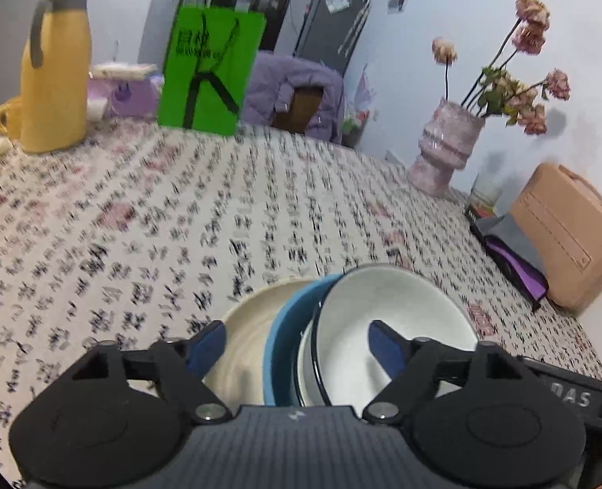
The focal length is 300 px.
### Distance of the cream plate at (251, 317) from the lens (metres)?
around 0.223 metres

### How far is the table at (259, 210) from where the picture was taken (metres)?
around 0.403 metres

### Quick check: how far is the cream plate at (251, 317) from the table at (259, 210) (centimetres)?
around 20.9 centimetres

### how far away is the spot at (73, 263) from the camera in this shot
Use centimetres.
around 23.2 centimetres

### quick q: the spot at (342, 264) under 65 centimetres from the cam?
yes

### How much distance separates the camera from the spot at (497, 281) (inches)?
around 18.5 inches

